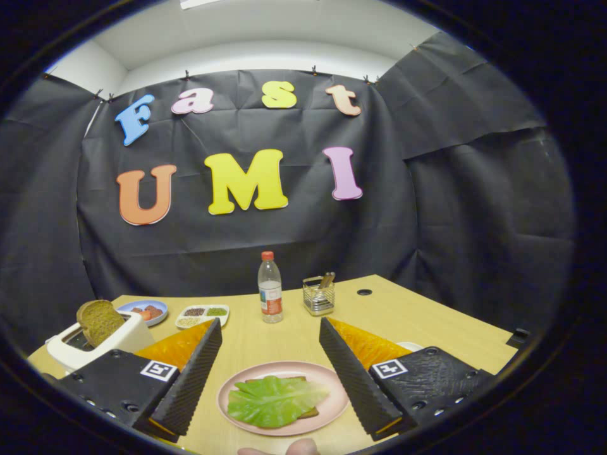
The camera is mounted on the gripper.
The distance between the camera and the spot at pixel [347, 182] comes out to 96 cm.
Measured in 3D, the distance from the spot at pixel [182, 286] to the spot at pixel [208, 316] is 36 cm.
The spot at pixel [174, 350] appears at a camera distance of 7 cm.
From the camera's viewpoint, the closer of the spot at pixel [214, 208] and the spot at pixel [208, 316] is the spot at pixel [208, 316].
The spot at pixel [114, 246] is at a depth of 63 cm.
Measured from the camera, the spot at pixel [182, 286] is 75 cm away.
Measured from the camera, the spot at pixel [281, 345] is 38 cm away.
